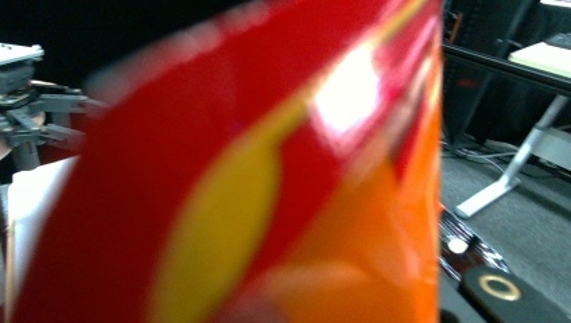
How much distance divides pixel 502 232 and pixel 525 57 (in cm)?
80.7

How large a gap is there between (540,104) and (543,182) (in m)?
0.44

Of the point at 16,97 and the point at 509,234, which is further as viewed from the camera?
the point at 509,234

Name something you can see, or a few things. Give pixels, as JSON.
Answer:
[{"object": "bag", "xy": [270, 189]}]

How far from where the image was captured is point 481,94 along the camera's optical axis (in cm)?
140.1

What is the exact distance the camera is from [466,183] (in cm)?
160.5

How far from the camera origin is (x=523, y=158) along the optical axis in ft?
4.65

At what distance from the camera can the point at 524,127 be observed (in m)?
1.72

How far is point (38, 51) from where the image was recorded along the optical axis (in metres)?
0.34

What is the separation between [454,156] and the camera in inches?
70.52

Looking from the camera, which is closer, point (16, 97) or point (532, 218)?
point (16, 97)

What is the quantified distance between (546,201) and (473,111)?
62.4 centimetres

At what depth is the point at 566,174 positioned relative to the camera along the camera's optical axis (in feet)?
5.39

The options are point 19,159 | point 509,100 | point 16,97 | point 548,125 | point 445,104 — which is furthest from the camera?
point 445,104

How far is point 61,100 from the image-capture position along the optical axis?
371 mm

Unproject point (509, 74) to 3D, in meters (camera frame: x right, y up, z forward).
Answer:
(0.684, 0.264, 0.884)

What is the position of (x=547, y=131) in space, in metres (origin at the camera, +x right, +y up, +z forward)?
(1.202, 0.138, 1.330)

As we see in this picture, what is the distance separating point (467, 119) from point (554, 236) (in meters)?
0.66
